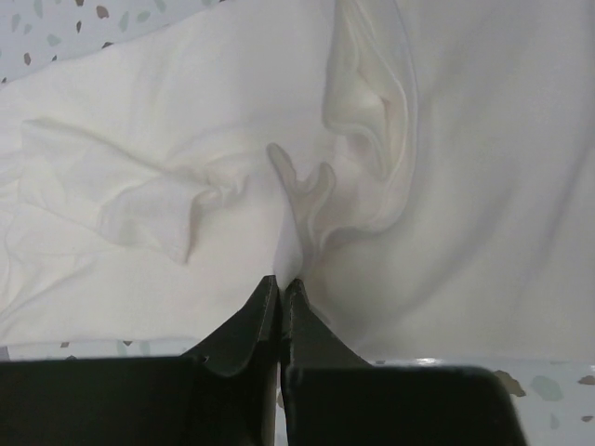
does the point at (391, 363) exceed 40 centimeters in distance from the camera No.
Which is at a greater distance from the camera, the point at (422, 41) or the point at (160, 390)? The point at (422, 41) is more distant.
distance from camera to the point at (184, 263)? Roughly is fine. Roughly 26 centimeters from the viewpoint.
I'm trying to figure out how much farther back the point at (204, 185) is than the point at (457, 264). Any idea? Roughly is fine. The point at (204, 185) is 5 centimeters farther back.
Please report the distance between the lens and the point at (474, 270). Roughly is fine. Somewhere near 19 centimeters.
